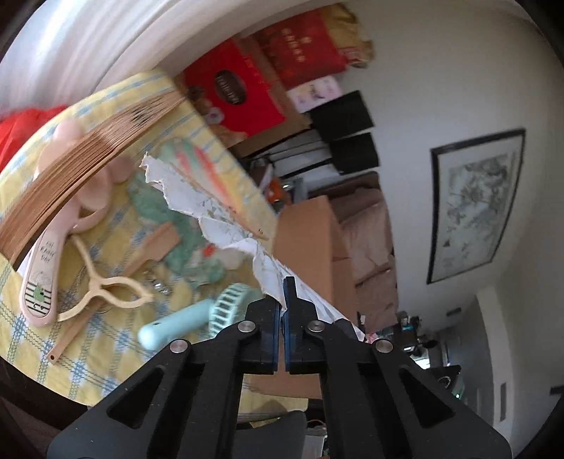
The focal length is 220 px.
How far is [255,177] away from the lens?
2.569ft

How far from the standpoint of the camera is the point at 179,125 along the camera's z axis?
25.6 cm

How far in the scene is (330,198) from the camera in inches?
49.17

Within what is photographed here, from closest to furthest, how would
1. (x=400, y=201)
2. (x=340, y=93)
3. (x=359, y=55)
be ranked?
(x=359, y=55) < (x=340, y=93) < (x=400, y=201)

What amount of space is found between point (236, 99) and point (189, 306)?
1.714ft

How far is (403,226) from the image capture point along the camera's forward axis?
1450 millimetres

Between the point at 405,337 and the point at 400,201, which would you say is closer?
the point at 400,201

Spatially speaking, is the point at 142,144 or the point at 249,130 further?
the point at 249,130

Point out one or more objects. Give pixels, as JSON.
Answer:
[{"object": "tabletop", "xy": [21, 311]}, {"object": "paper fan", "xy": [226, 212]}]

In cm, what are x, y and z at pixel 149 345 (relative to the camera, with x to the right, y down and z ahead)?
(-10.2, 9.2, 12.8)

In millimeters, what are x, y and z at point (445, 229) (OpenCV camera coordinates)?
(1356, 15, 1422)

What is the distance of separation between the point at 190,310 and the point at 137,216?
104 millimetres

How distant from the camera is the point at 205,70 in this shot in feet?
1.411

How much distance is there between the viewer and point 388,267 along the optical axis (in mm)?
1496

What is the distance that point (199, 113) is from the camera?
533 millimetres

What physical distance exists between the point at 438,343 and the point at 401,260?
3.226 m

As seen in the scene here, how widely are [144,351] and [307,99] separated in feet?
2.431

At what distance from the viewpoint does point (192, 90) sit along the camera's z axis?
0.475m
